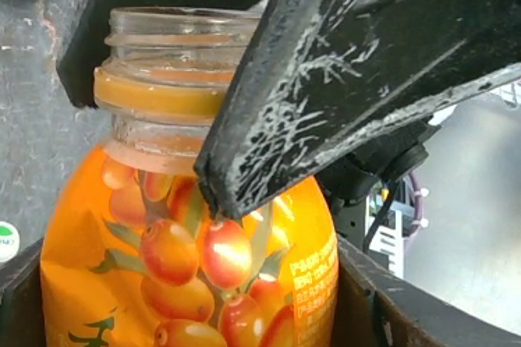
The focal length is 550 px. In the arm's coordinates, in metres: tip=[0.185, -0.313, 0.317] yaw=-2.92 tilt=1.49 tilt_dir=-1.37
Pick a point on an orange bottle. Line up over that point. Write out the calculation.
Orange bottle: pixel (187, 318)
Going straight down, the gripper lands at: (191, 241)
Error right in the picture ≈ -0.011 m
Error up in the picture ≈ -0.038 m
Picture right, in the arm's axes = (cos(yaw), sin(yaw)) = (cos(-2.92), sin(-2.92)) = (-0.976, -0.220)
Picture up, in the arm's axes = (-sin(yaw), cos(yaw)) = (0.220, -0.976)
Move = error right × picture right + error up × picture up = -0.011 × (-0.976, -0.220) + (-0.038) × (0.220, -0.976) = (0.002, 0.040) m
Target = tip + move = (0.185, -0.313) + (0.002, 0.040) = (0.187, -0.273) m
Length of the move = √(0.002² + 0.040²) = 0.040 m
Lined up before moving (within 0.02 m)? 0.040 ≥ 0.02, so no
